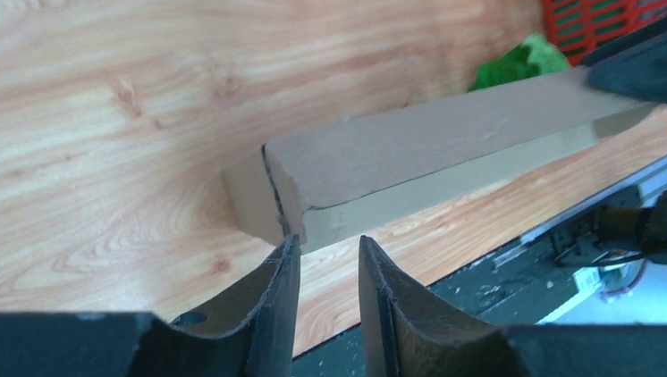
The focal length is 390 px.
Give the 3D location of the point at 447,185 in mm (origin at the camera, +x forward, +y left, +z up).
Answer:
(235, -69, 2)

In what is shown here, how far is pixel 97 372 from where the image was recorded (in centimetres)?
3.0

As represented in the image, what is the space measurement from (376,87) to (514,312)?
0.336 meters

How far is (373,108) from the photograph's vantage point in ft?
1.418

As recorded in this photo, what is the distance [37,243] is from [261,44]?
265mm

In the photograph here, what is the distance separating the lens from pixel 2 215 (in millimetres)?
302

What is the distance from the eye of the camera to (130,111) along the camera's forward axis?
0.340m

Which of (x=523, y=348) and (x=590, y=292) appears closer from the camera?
(x=523, y=348)

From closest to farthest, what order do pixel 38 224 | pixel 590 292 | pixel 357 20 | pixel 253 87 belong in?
pixel 38 224 < pixel 253 87 < pixel 357 20 < pixel 590 292

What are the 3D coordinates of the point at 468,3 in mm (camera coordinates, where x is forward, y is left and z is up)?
(488, -169, 233)

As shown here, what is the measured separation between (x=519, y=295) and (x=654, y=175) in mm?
344

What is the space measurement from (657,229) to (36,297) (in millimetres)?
642

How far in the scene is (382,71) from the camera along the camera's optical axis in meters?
0.438

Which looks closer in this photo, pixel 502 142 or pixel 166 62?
pixel 502 142

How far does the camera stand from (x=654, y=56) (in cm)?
23.5

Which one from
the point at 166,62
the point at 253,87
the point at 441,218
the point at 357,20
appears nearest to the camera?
the point at 166,62

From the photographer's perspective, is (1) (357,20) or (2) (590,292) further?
(2) (590,292)

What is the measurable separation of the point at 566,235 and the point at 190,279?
1.597 feet

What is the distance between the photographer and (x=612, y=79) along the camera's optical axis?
0.824 feet

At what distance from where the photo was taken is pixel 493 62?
1.498 feet

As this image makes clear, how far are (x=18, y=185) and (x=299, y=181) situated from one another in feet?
0.829

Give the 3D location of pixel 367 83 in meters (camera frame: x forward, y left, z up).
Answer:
(0.431, -0.038, 0.116)

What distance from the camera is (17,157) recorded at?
30.7cm
